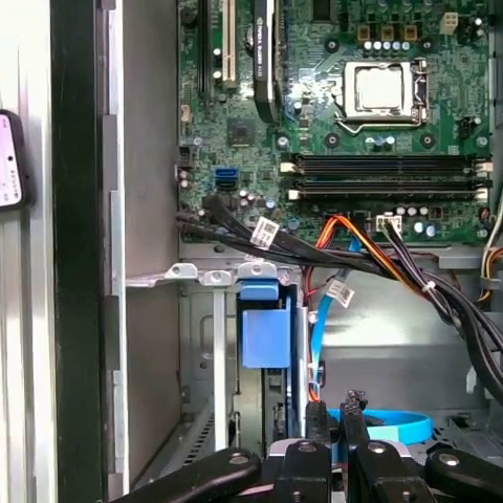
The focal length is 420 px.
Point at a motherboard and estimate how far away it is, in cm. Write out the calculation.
Position in the image: (324, 109)
Edges: (179, 123), (489, 123)
Span in pixels = 489 − 179 = 310 px
True span ≈ 24.4 cm
Distance from the camera = focal length × true span ÷ span in pixels = 420 × 24.4 ÷ 310 = 33.1 cm
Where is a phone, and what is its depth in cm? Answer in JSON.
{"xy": [0, 177], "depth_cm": 32.6}
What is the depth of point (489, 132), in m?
0.335
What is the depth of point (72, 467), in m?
0.169
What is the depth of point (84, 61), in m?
0.166
